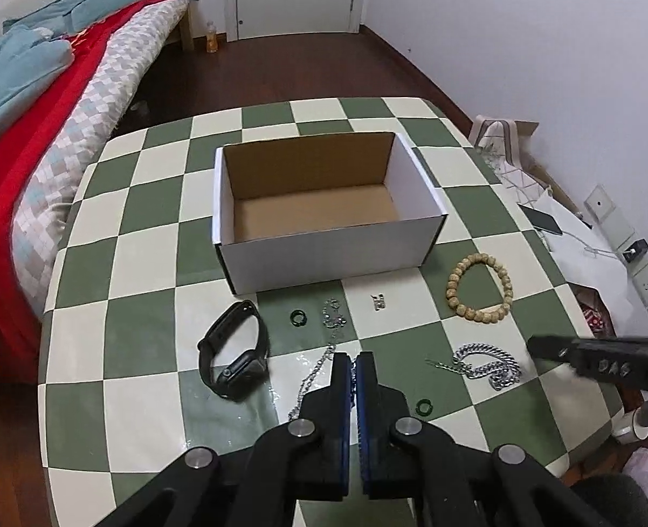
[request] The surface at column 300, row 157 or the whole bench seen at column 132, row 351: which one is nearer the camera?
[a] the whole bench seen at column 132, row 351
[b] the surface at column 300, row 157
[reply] a
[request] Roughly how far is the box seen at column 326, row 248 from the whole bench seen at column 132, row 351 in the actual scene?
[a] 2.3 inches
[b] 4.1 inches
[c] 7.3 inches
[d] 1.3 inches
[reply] c
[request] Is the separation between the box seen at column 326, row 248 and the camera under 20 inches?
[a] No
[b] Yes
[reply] b
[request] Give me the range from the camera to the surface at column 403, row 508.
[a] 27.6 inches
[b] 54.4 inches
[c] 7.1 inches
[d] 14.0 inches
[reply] c
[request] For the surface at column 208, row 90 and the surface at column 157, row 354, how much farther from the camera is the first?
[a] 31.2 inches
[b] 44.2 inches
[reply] b
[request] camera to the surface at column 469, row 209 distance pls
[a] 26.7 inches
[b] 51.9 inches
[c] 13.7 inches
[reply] c
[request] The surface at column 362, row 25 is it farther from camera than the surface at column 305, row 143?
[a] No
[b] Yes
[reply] b
